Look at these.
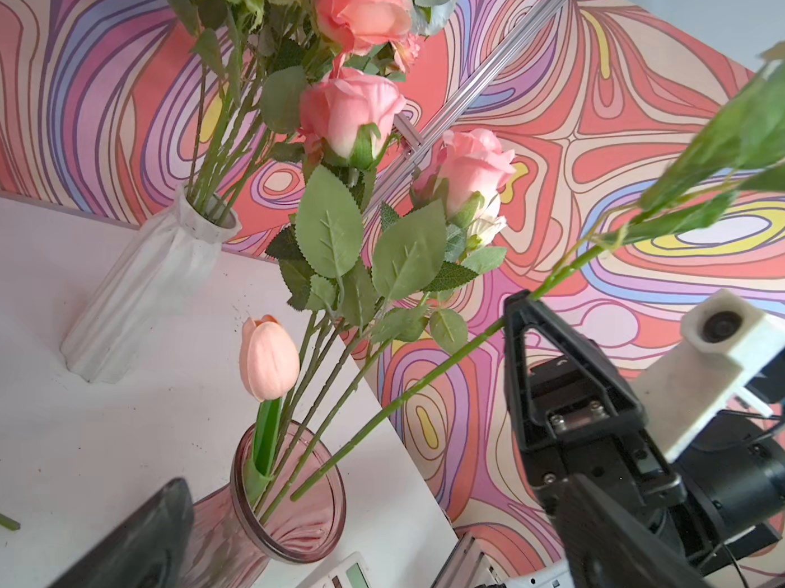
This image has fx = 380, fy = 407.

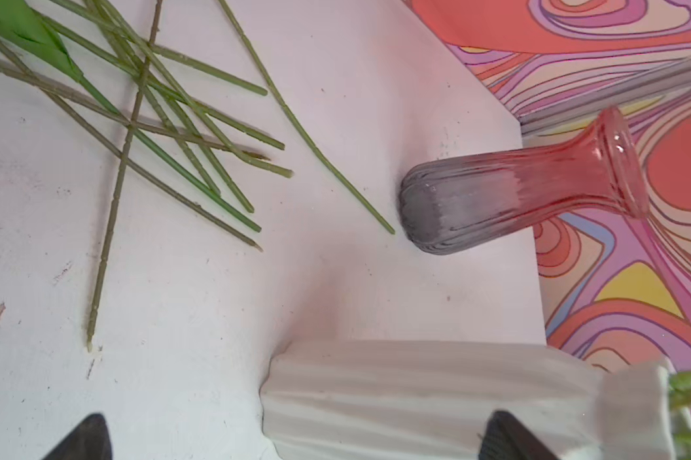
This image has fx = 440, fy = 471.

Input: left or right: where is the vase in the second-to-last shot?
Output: left
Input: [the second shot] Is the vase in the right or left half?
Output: right
